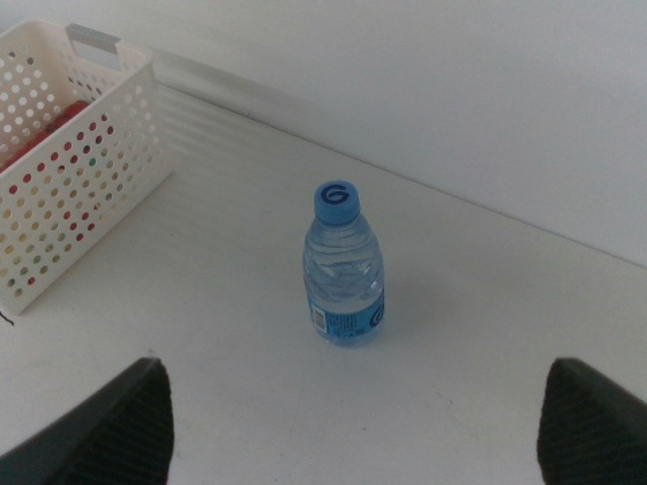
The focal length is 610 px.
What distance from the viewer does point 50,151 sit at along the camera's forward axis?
507 mm

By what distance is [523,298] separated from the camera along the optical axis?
0.545m

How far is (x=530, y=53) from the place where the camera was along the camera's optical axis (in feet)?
1.563

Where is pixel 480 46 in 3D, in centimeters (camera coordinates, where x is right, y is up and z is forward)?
(12.7, 15.8, 49.6)

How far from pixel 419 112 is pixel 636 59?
19.6cm

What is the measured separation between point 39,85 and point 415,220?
1.435ft

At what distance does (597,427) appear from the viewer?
9.6 centimetres

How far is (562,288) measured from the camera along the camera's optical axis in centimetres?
54.9

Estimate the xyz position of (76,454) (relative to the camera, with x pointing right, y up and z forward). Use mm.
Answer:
(-33, -28, 81)

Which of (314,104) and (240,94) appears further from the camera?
(240,94)

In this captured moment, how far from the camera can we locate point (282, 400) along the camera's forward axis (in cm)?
49.2

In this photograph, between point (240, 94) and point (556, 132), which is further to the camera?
point (240, 94)

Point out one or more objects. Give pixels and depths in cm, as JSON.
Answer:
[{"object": "dustbin", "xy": [27, 162], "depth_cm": 48.9}]

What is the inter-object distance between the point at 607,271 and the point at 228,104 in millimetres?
461

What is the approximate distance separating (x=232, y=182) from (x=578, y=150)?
0.348 meters

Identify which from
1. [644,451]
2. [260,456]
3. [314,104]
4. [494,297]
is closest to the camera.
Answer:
[644,451]

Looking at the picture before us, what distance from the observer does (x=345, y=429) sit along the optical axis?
47.4cm

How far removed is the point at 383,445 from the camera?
463 millimetres
